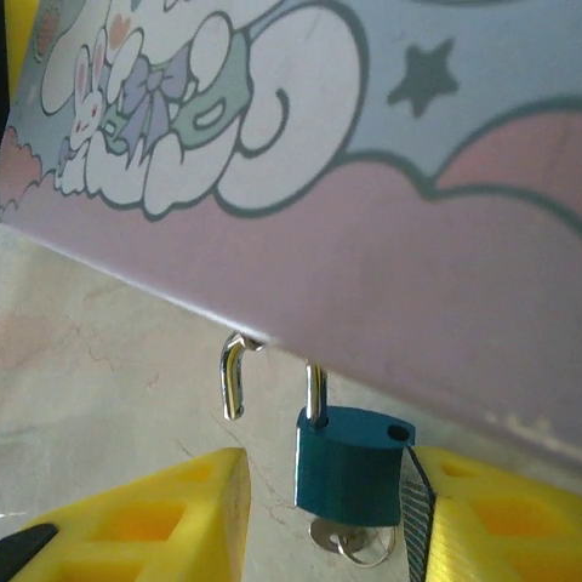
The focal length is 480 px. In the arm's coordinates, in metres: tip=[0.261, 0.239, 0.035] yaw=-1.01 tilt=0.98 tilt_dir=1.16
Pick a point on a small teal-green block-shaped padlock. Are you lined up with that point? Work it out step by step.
Small teal-green block-shaped padlock: pixel (347, 467)
Going straight down, the gripper lands at: (347, 470)
Gap right in the picture ≈ 0.000 m
Gap up in the picture ≈ 0.001 m
Picture right, in the arm's axes = (cos(yaw), sin(yaw)) = (cos(-1.01), sin(-1.01)) = (0.532, -0.847)
Picture up, in the arm's axes = (-sin(yaw), cos(yaw)) = (0.847, 0.532)
Move = gap right × picture right + gap up × picture up = 0.000 × (0.532, -0.847) + 0.001 × (0.847, 0.532) = (0.001, 0.001) m
Goal = tip + move = (0.261, 0.239) + (0.001, 0.001) = (0.262, 0.240) m
Distance to move = √(0.001² + 0.001²) = 0.001 m
Lined up (within 0.02 m)? 0.001 < 0.02, so yes
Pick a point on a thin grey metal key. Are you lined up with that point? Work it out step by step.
Thin grey metal key: pixel (347, 546)
Going straight down, the gripper lands at: (347, 470)
Gap right in the picture ≈ -0.015 m
Gap up in the picture ≈ -0.019 m
Picture right, in the arm's axes = (cos(yaw), sin(yaw)) = (cos(-1.01), sin(-1.01)) = (0.532, -0.847)
Picture up, in the arm's axes = (-sin(yaw), cos(yaw)) = (0.847, 0.532)
Move = gap right × picture right + gap up × picture up = -0.015 × (0.532, -0.847) + (-0.019) × (0.847, 0.532) = (-0.024, 0.003) m
Goal = tip + move = (0.261, 0.239) + (-0.024, 0.003) = (0.237, 0.242) m
Distance to move = √((-0.024)² + 0.003²) = 0.024 m
Lined up (within 0.02 m)? 0.024 ≥ 0.02, so no
